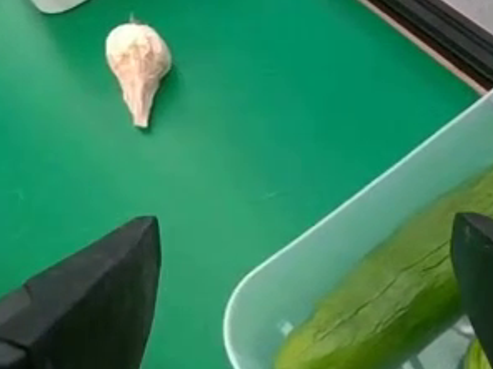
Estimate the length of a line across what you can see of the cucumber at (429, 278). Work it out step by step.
True span ≈ 4.3 cm
Edge pixels: (392, 235), (458, 312)
Span in pixels = √((458 - 392)² + (312 - 235)²) = 101 px
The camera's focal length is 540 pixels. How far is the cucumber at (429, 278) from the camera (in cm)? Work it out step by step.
Distance = focal length × true span / span in pixels = 540 × 4.3 / 101 = 23.0 cm
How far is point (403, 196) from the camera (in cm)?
23.4
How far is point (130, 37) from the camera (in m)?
0.352
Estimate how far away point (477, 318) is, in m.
0.096
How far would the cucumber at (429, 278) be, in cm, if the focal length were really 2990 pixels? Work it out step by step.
Distance = focal length × true span / span in pixels = 2990 × 4.3 / 101 = 127.3 cm
